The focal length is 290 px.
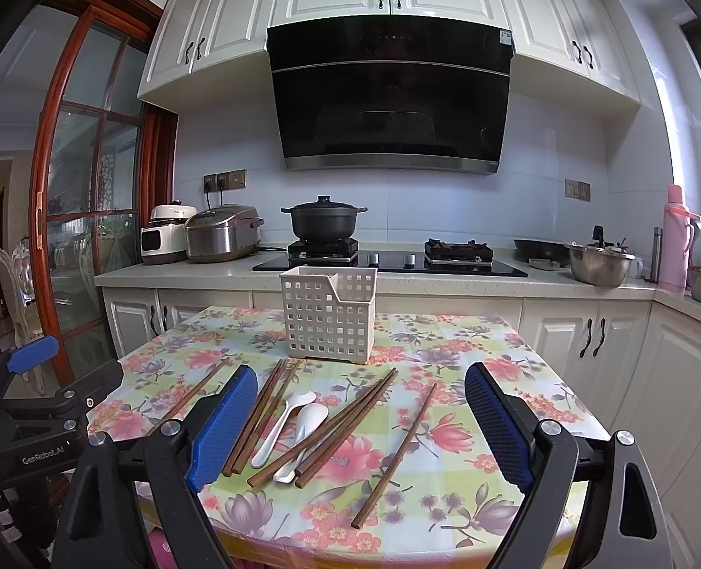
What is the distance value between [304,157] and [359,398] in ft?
3.45

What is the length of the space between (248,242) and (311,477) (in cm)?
101.9

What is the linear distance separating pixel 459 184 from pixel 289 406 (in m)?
1.18

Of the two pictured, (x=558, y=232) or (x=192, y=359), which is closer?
(x=192, y=359)

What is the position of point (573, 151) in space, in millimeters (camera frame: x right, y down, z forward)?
(1120, -688, 1034)

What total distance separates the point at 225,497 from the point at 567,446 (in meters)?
0.28

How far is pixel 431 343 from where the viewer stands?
21.60 inches

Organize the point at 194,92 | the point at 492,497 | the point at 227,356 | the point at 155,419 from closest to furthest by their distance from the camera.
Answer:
the point at 492,497
the point at 155,419
the point at 227,356
the point at 194,92

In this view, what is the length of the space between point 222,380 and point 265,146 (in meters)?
1.19

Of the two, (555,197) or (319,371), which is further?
(555,197)

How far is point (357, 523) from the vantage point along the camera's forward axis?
0.586 ft

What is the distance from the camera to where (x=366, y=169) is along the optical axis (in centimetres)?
122.0

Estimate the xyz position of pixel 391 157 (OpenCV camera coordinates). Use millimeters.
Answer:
(165, -518, 1098)

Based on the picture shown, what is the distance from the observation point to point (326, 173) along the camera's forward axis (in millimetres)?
1247

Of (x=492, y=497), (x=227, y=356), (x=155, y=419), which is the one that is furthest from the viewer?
(x=227, y=356)

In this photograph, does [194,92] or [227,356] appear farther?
[194,92]

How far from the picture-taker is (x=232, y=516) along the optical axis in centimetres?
18.0

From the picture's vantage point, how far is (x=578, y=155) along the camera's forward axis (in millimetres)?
1031

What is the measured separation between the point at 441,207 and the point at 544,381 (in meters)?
0.98

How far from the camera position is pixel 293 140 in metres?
1.08

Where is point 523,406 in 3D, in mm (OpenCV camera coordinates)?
(57, 40, 77)

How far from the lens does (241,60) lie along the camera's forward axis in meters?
0.85

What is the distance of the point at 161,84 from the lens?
0.87 m
